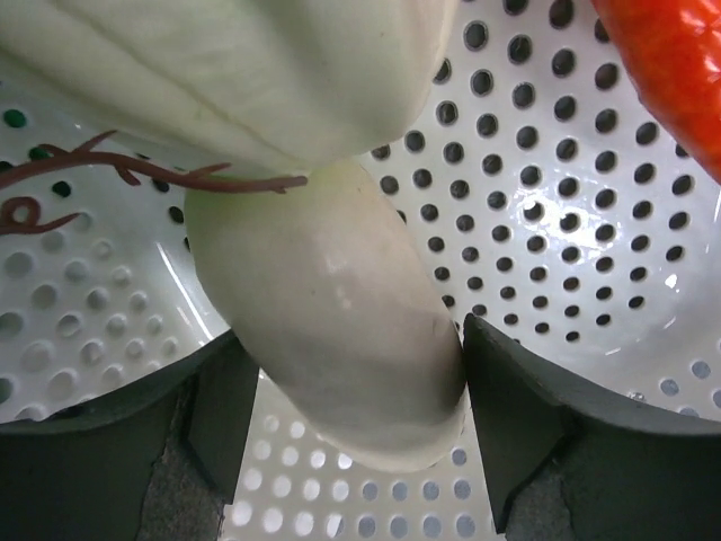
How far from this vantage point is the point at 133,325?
154 mm

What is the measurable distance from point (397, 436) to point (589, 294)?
85 millimetres

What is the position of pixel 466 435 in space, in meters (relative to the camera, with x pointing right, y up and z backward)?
(0.039, -0.063, -0.170)

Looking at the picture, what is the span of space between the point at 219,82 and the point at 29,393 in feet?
0.379

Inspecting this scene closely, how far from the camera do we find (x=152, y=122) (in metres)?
0.061

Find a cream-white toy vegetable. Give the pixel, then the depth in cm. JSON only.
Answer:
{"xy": [337, 327], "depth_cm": 9.7}

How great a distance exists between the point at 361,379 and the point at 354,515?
0.081 m

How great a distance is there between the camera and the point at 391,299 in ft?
0.329

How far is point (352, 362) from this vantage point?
0.103 m

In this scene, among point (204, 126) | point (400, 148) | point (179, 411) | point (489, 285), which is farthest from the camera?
point (489, 285)

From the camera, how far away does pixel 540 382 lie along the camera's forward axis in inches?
3.55

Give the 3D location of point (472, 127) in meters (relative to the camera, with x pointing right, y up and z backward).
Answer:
(0.030, 0.042, -0.127)

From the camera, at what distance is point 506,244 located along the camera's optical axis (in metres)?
0.146

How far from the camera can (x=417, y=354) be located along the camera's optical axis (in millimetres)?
110

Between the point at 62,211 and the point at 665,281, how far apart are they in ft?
0.642

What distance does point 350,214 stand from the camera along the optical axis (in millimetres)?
93

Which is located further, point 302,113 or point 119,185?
point 119,185

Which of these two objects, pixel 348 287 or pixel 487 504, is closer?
pixel 348 287
